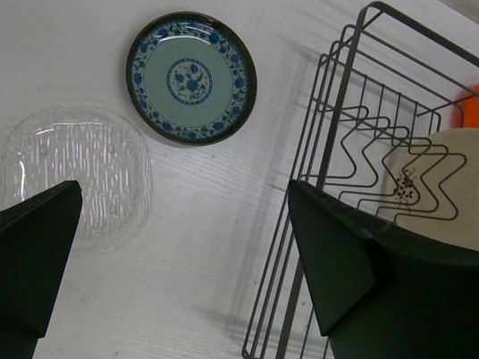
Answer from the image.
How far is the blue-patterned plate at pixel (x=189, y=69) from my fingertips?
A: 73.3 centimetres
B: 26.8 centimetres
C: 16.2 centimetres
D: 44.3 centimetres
B: 26.8 centimetres
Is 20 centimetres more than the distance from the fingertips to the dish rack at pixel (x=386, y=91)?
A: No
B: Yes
A: No
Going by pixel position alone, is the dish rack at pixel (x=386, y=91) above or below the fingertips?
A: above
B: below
A: above
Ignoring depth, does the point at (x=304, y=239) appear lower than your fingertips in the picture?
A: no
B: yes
B: yes
